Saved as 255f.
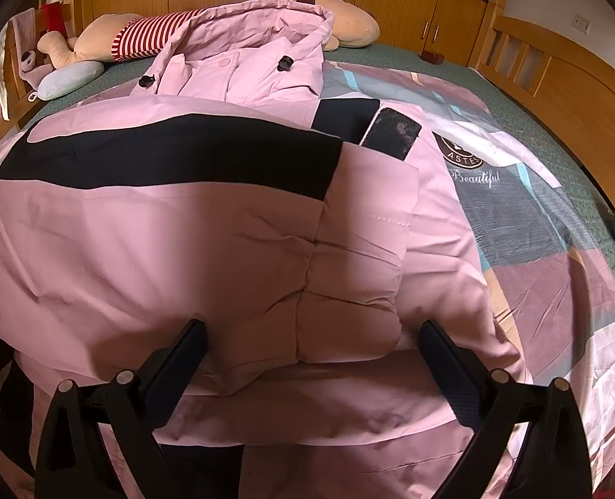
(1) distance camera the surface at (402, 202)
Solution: Approximately 11.5 cm.
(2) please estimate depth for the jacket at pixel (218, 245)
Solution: Approximately 10.4 cm.
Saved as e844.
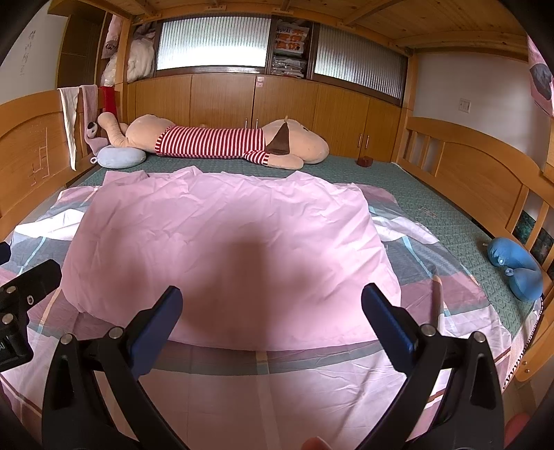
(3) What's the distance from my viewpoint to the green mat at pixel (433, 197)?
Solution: Approximately 91.7 cm.
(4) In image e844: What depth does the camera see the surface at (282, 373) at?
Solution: Approximately 23.1 cm.
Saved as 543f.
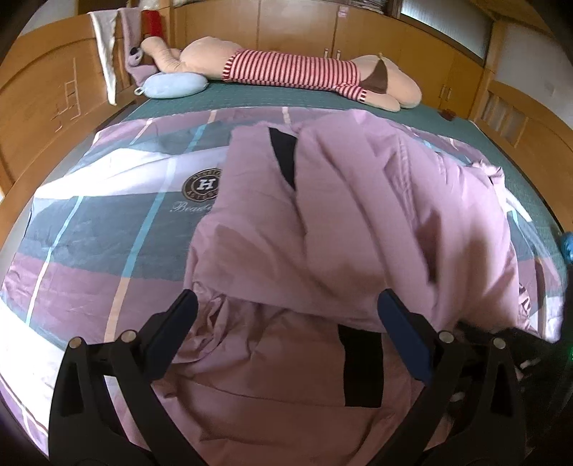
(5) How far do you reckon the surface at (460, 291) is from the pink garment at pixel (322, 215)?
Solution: Approximately 13.9 cm.
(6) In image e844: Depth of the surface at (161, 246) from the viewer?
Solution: Approximately 24.9 cm.
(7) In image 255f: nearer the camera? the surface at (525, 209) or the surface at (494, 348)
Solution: The surface at (494, 348).
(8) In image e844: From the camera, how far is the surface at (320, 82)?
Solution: Approximately 110.4 cm.
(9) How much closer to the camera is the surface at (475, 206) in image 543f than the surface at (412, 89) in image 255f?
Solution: 25.8 cm.
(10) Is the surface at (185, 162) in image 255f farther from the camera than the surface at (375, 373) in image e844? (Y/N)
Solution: N.
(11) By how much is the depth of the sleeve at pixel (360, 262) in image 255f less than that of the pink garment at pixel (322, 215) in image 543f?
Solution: 5.3 cm.
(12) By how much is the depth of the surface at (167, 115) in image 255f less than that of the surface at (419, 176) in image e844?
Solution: 102.8 cm.
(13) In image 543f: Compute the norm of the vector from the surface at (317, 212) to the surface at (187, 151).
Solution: Approximately 34.6 cm.
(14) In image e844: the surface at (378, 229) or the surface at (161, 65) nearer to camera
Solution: The surface at (378, 229).
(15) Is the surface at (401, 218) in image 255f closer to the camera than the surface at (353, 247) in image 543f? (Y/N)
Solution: Y.
